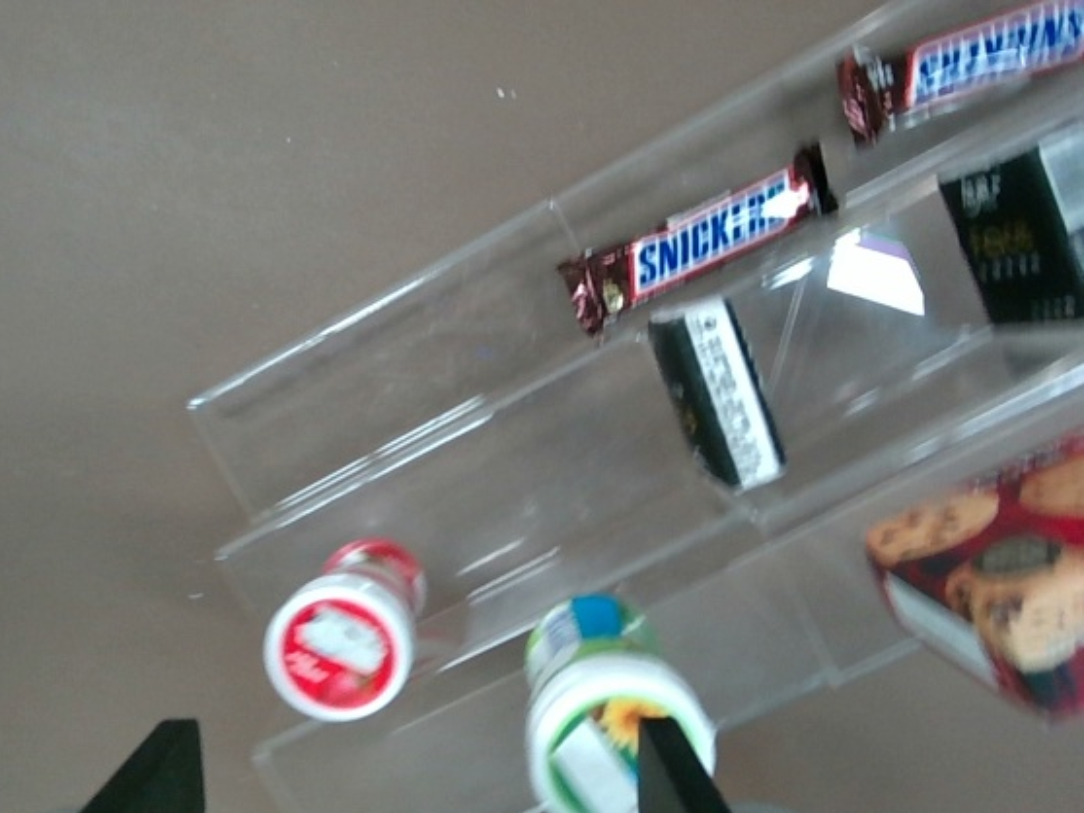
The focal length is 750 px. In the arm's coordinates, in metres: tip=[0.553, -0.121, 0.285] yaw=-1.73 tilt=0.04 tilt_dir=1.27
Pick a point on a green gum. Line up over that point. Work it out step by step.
Green gum: at (612, 724)
Spot straight below the gripper: (477, 497)
Offset right in the picture ≈ 0.047 m
Offset up in the picture ≈ -0.030 m
Picture right, in the arm's axes = (cos(yaw), sin(yaw)) = (cos(-1.73), sin(-1.73)) = (-0.159, -0.987)
Picture up, in the arm's axes = (-sin(yaw), cos(yaw)) = (0.987, -0.159)
Move = offset right · picture right + offset up · picture up = 0.047 · (-0.159, -0.987) + (-0.030) · (0.987, -0.159) = (-0.037, -0.042) m
Target = tip + move = (0.553, -0.121) + (-0.037, -0.042) = (0.516, -0.163) m
Distance to move = √((-0.037)² + (-0.042)²) = 0.056 m
Lined up to begin with (within 0.02 m)? 0.056 ≥ 0.02, so no
